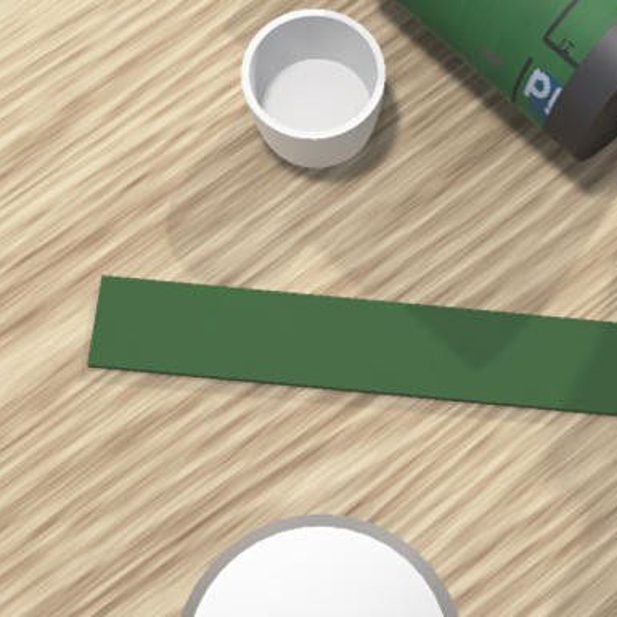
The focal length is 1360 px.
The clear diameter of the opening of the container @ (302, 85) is 4.5cm.
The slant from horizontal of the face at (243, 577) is 0°.
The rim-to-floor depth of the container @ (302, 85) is 2.8cm.
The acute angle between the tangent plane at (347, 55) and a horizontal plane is 83°.
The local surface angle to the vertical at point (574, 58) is 49°.
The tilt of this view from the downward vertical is 18°.
